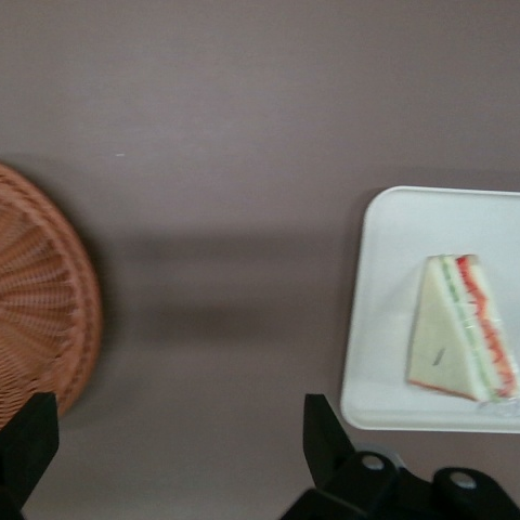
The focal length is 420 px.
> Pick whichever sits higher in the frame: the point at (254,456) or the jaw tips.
the jaw tips
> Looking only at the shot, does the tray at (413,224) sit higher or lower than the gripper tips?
higher
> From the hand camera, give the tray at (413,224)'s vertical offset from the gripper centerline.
up by 50 mm
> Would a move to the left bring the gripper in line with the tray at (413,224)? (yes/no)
no
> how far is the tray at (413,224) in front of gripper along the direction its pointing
269 mm
